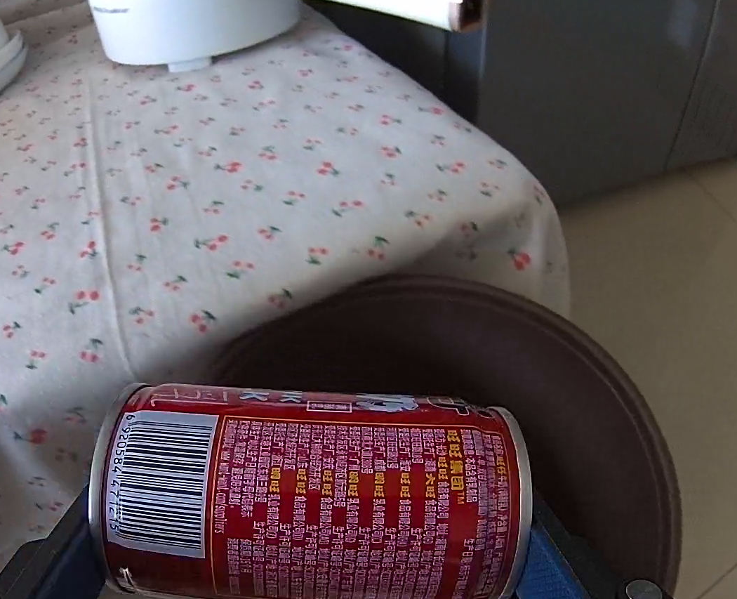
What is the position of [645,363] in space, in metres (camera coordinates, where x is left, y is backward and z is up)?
(-0.345, -0.582, -0.072)

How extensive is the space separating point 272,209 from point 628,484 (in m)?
0.250

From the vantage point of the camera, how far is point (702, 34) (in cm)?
55.8

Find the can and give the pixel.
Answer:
[307,496]

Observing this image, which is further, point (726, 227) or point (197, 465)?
point (726, 227)

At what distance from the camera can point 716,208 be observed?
2.541 ft

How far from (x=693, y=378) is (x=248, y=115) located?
23.19 inches

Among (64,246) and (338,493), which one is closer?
(338,493)

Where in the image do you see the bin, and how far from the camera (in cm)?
(651, 426), 23.5 cm

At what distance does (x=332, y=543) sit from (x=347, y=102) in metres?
0.360

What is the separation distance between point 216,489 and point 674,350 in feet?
2.204

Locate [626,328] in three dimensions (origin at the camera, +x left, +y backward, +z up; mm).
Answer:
(-331, -613, -32)

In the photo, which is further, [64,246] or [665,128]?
[665,128]

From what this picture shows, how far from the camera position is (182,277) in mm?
258

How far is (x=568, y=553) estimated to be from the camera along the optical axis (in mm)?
70

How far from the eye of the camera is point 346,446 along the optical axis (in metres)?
0.080

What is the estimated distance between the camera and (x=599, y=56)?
52.3cm

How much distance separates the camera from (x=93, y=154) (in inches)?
13.77

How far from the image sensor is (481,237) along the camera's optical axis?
0.302 meters
